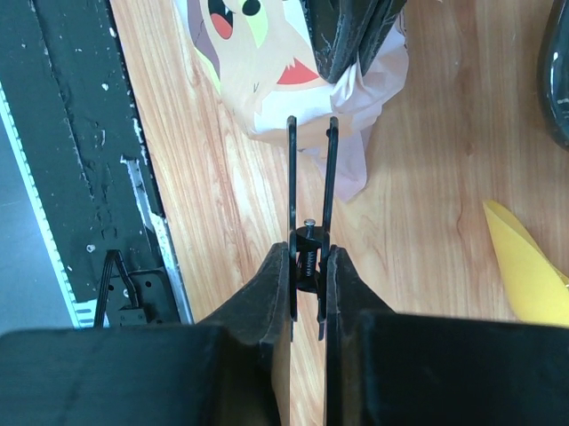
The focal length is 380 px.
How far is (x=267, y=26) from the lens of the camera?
0.173 m

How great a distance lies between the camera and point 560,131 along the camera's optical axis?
210 millimetres

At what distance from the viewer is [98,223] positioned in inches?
14.27

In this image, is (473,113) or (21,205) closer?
(473,113)

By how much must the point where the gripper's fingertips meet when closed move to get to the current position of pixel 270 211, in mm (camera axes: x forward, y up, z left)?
(178, 18, 14)

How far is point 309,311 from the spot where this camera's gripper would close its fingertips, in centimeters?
20.8

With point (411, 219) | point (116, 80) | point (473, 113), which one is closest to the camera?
point (473, 113)

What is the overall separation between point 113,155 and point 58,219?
88 millimetres

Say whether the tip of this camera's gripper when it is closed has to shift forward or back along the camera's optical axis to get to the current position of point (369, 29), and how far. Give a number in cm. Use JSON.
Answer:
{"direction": "back", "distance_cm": 2.9}

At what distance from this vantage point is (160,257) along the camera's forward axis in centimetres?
36.4

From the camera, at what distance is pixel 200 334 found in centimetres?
4.0

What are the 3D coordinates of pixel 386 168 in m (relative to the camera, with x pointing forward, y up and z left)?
(0.297, 0.035, -0.081)

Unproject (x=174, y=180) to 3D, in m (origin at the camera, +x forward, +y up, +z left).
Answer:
(0.340, 0.028, 0.095)

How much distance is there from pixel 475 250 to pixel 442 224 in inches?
1.37

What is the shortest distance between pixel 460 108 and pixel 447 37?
5.1 centimetres

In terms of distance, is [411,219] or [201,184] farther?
[201,184]

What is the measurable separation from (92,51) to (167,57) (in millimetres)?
67

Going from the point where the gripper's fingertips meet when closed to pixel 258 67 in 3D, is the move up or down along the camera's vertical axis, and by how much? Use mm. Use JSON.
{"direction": "up", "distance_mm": 87}

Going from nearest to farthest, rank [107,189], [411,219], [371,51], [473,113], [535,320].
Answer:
[371,51], [535,320], [473,113], [411,219], [107,189]

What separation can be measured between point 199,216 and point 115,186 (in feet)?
0.269

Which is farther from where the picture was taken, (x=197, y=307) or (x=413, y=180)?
(x=197, y=307)

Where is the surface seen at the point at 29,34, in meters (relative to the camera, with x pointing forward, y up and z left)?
(0.328, 0.149, 0.212)

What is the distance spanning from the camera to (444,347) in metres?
0.032

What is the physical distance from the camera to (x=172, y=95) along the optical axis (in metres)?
0.321

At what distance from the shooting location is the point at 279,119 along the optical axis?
173 mm

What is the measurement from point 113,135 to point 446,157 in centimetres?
27.9

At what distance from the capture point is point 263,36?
0.177 m
